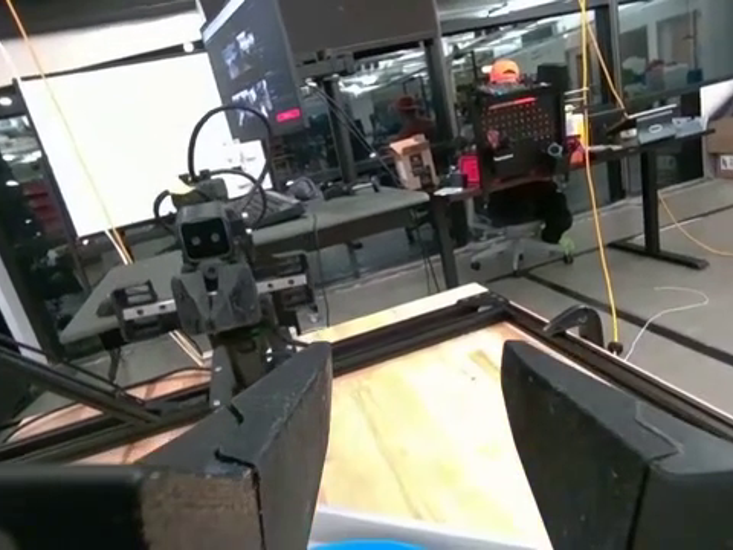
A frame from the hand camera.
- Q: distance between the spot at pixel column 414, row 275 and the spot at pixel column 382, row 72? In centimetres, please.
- Somewhere around 143.4 centimetres.
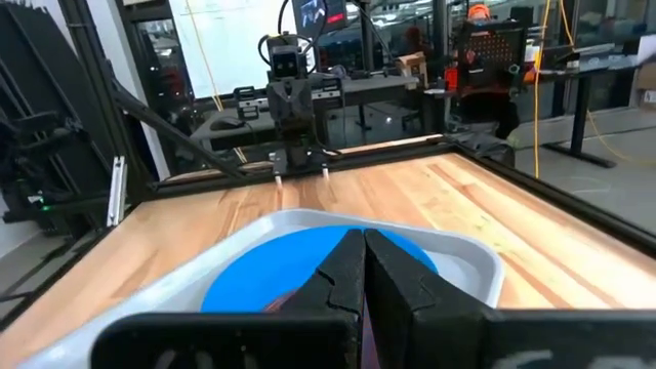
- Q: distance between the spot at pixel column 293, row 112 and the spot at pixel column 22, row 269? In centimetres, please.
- Somewhere around 281.6 centimetres.
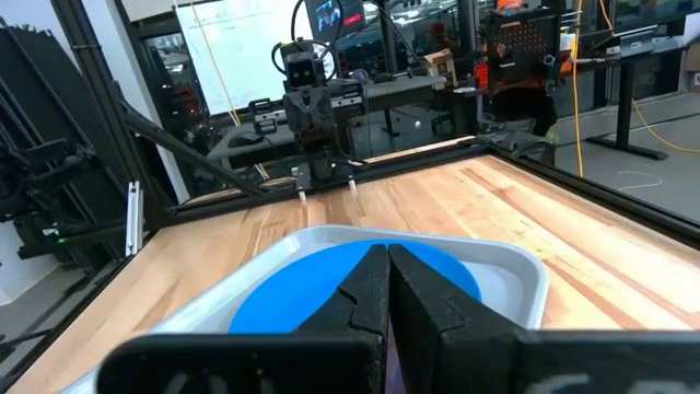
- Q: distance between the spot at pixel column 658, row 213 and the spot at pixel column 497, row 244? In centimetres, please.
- Somewhere around 19.7 centimetres.
